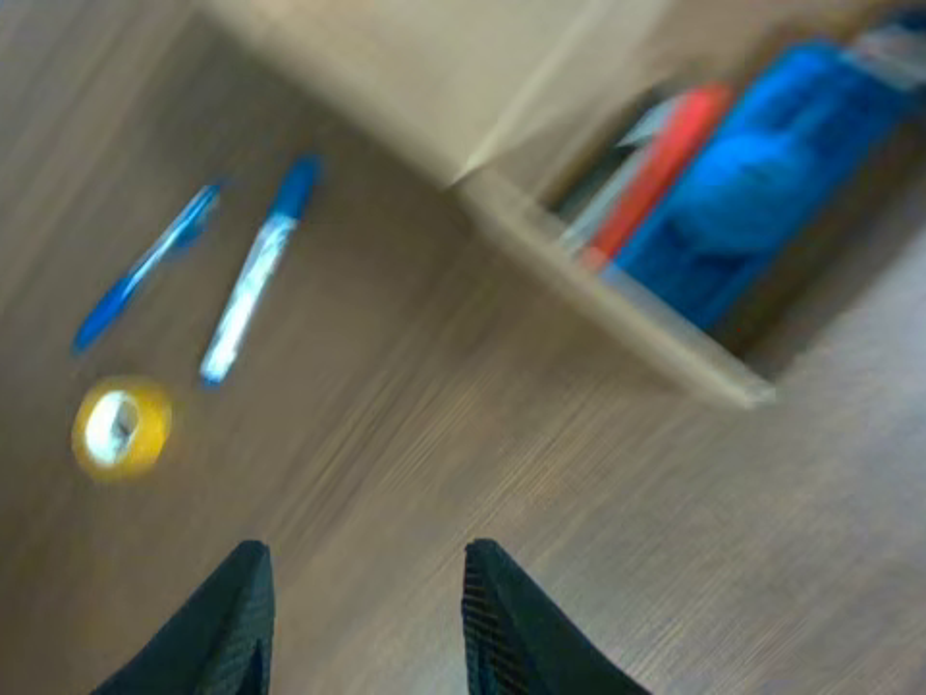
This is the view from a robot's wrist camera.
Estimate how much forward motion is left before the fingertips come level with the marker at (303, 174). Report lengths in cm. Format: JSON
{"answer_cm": 29.6}

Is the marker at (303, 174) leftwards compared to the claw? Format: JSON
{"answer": true}

